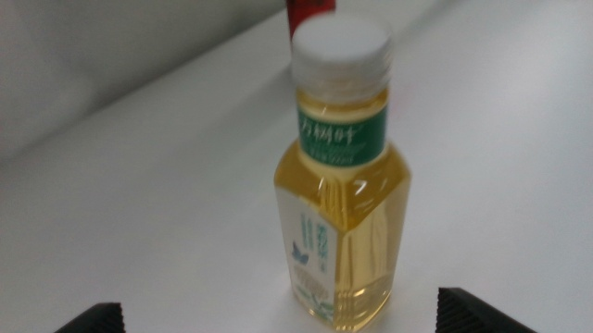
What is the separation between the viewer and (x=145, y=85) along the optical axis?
494 mm

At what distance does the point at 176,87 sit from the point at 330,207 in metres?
0.322

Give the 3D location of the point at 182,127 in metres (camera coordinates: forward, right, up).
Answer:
(0.412, -0.116, 0.043)

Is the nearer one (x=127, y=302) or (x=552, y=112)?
(x=127, y=302)

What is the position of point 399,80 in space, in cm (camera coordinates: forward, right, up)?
(40.6, 9.6, 8.8)

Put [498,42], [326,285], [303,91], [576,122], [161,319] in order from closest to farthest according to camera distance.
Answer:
1. [303,91]
2. [326,285]
3. [161,319]
4. [576,122]
5. [498,42]

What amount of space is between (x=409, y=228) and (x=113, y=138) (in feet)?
0.967

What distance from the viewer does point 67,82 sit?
0.423m

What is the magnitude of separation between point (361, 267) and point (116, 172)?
0.883 feet

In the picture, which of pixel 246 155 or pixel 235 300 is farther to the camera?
pixel 246 155

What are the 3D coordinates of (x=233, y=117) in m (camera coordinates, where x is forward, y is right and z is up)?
(0.411, -0.067, 0.052)

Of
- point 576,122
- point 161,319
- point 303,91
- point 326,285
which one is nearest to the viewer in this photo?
point 303,91

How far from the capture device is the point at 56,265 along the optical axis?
33.2 cm

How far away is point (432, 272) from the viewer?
0.284 metres

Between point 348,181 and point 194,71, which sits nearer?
point 348,181

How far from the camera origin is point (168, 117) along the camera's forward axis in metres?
0.423

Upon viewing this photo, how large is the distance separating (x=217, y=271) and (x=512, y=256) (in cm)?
20.6

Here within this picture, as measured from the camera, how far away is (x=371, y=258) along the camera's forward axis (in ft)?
0.696

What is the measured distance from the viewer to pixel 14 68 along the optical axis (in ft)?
1.238

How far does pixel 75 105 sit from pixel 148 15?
126 millimetres

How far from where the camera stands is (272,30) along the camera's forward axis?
19.36 inches

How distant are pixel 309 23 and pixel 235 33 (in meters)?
0.436

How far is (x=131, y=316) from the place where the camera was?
0.294m
